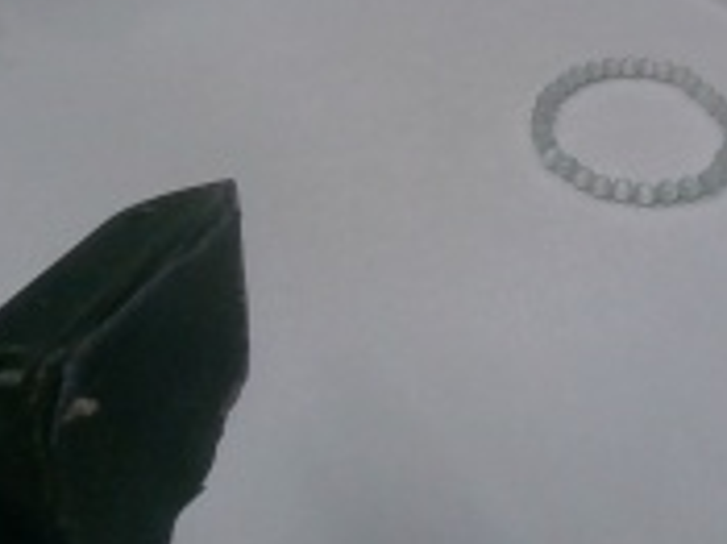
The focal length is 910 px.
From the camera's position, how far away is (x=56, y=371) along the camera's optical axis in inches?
2.66

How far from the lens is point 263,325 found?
0.702 feet

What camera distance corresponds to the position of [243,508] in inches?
7.12

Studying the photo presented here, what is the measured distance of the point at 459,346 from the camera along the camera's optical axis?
200mm

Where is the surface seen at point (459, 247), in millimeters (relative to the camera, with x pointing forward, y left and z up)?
(223, -24, 6)

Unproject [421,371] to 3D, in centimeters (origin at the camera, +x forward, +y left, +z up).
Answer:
(19.7, -1.3, -2.1)

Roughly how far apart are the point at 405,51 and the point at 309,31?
0.121ft

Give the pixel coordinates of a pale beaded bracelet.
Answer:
(637, 126)

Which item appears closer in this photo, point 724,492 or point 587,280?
point 724,492

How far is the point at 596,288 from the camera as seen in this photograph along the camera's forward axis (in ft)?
0.68

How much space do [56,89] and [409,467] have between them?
18.7cm

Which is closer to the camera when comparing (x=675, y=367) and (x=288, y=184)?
(x=675, y=367)

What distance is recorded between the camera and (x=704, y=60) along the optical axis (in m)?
0.27

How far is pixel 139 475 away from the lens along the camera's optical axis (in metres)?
0.08

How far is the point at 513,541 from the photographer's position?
0.544 ft

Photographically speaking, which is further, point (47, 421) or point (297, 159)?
point (297, 159)

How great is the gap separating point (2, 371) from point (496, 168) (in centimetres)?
18.9

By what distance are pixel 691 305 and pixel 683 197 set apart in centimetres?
3.8
